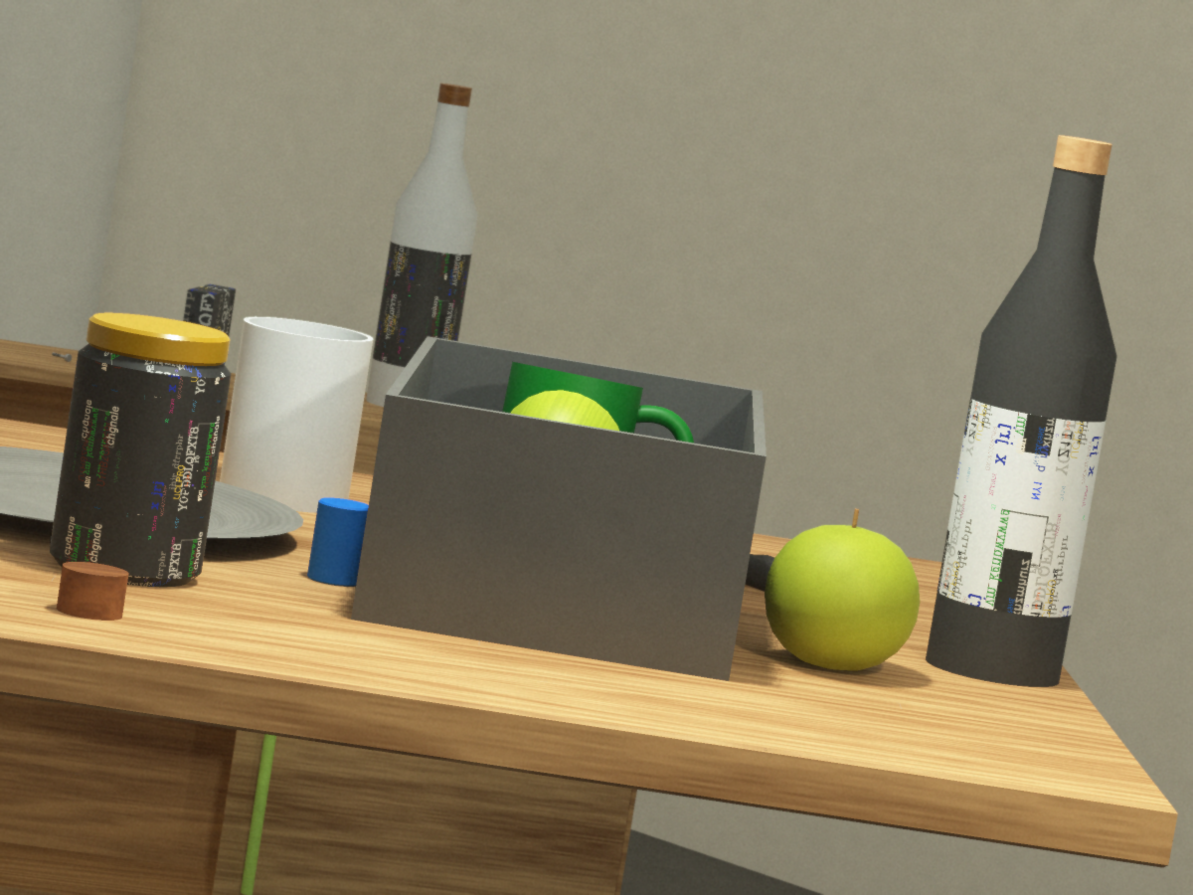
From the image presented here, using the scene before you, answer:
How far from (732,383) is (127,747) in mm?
1689

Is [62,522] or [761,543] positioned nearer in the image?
[62,522]

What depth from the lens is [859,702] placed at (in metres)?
2.180

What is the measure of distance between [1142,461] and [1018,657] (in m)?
2.829

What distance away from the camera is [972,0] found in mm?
5251

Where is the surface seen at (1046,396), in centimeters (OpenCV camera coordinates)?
(24.6, -2.8, 228.3)

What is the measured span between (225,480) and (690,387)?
293mm

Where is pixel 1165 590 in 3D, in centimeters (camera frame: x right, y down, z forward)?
(69.2, 17.3, 507.8)

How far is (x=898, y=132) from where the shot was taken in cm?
532.2

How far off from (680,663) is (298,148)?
12.665ft

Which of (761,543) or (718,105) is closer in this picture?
(761,543)

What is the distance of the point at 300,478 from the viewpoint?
98.61 inches

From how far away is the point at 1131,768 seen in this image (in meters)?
2.120

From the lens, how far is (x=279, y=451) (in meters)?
2.501

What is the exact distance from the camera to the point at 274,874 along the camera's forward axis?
12.504ft

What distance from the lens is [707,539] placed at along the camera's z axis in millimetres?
2171

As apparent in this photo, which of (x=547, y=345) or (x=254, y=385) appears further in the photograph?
(x=547, y=345)
